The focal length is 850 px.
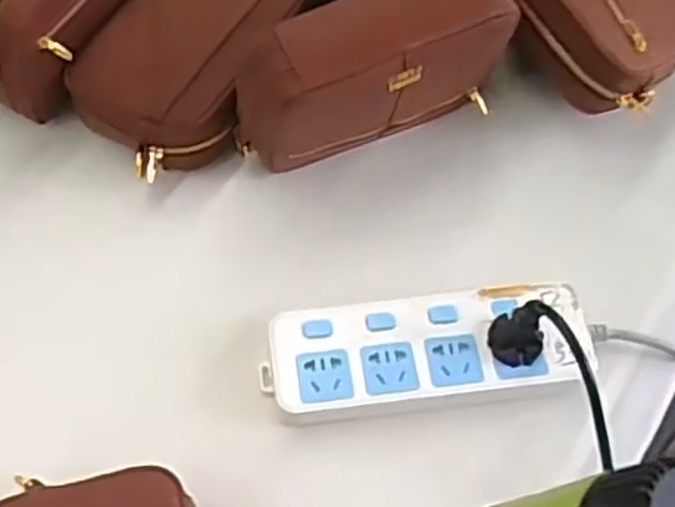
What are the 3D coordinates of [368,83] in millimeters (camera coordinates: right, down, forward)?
(20, -110, 549)

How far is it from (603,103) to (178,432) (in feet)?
1.25

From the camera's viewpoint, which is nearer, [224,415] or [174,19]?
[224,415]

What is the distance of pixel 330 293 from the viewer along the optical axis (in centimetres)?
60.1

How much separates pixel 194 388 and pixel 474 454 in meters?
0.19

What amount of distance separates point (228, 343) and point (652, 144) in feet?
1.13

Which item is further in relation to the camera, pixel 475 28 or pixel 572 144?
pixel 572 144

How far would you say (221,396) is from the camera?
559mm

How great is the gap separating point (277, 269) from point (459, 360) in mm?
148

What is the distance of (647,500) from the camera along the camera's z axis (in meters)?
0.20

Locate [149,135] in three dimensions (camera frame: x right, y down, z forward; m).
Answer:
(-0.132, -0.083, 0.590)

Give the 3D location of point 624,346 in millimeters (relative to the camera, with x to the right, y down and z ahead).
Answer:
(191, 62, 578)

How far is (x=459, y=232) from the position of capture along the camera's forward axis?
0.61 m

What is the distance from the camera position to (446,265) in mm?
609

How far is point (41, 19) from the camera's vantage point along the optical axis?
56.8 cm

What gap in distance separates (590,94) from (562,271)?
133mm

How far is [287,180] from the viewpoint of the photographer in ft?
2.08

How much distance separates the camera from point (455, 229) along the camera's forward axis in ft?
2.02

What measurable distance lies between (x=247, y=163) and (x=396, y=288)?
14.7 cm

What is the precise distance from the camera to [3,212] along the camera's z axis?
614mm
